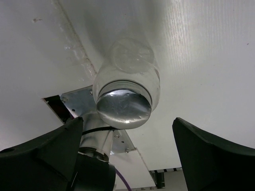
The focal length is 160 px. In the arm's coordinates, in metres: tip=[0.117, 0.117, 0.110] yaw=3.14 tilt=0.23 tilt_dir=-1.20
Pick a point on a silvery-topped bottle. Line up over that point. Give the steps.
Silvery-topped bottle: pixel (125, 100)
Spot straight below the gripper: (127, 120)
Offset right in the image ~ -0.002 m
Offset up in the image ~ 0.022 m
Image right, in the arm's axes = (cos(yaw), sin(yaw)) = (cos(3.14), sin(3.14)) = (-1.000, 0.002)
Image up, in the arm's axes = (-sin(yaw), cos(yaw)) = (-0.002, -1.000)
Move = offset right * image right + offset up * image up = -0.002 * (-1.000, 0.002) + 0.022 * (-0.002, -1.000) = (0.002, -0.022) m
New position = tip + move = (0.117, 0.117) + (0.002, -0.022) = (0.119, 0.095) m
Distance to move = sqrt(0.002**2 + (-0.022)**2) = 0.022 m
Lined up to begin with (within 0.02 m)? 0.022 >= 0.02, so no
